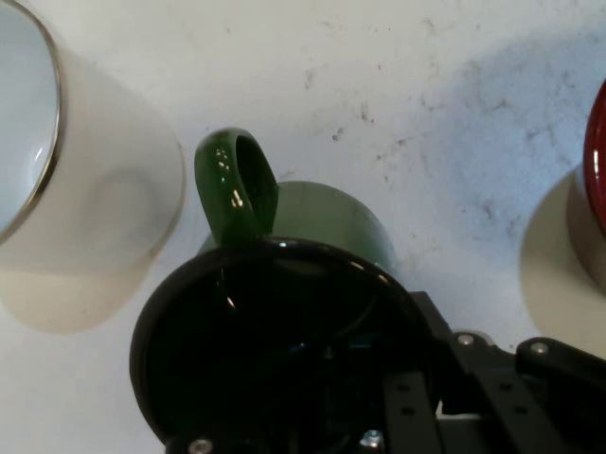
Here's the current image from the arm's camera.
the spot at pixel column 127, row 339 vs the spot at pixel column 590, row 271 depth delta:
62 mm
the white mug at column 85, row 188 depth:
225 mm
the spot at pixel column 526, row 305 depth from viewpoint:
242 mm
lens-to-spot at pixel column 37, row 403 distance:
307 mm
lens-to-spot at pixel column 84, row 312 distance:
305 mm
